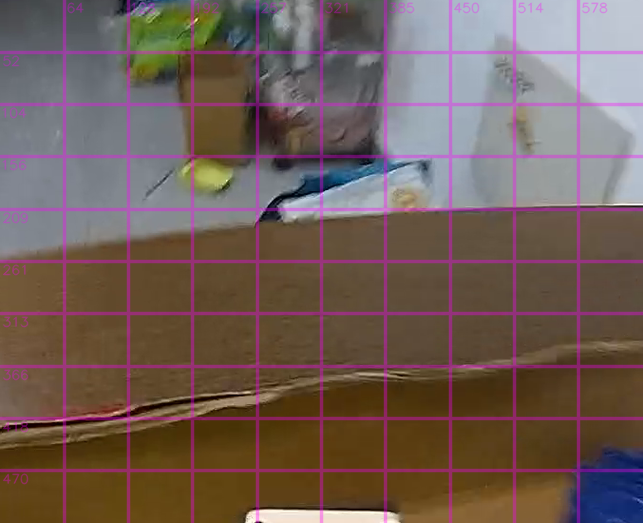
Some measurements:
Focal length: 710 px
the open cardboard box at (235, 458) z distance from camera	185 millimeters.
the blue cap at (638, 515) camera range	203 millimeters.
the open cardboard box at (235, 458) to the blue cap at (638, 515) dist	131 millimeters.
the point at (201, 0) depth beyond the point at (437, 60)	807 millimeters.
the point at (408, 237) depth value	359 millimeters.
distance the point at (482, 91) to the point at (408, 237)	1059 millimeters.
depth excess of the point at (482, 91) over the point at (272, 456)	1145 millimeters.
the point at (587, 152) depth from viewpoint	1015 millimeters.
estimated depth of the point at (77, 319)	294 millimeters.
